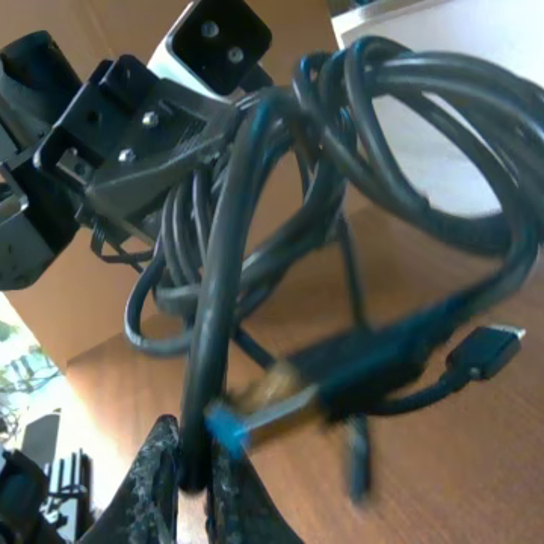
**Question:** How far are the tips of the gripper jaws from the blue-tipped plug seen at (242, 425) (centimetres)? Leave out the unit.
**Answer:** 1.4

